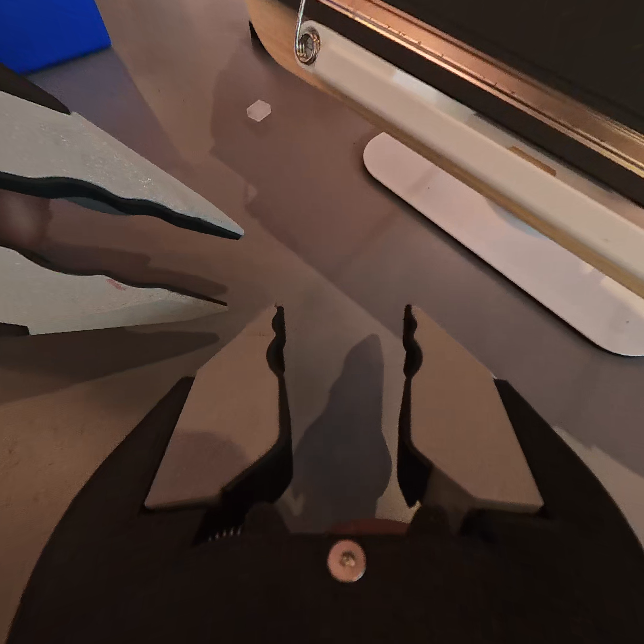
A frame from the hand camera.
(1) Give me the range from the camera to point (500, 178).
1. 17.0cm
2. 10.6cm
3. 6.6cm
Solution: 2
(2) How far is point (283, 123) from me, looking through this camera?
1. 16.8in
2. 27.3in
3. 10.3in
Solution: 3
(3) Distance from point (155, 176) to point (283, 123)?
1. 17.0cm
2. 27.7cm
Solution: 1
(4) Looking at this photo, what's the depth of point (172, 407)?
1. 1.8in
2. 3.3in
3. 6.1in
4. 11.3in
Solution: 2
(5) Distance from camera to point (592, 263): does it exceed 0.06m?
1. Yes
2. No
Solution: 1
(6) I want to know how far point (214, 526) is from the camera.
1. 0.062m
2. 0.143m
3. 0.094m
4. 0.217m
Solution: 1
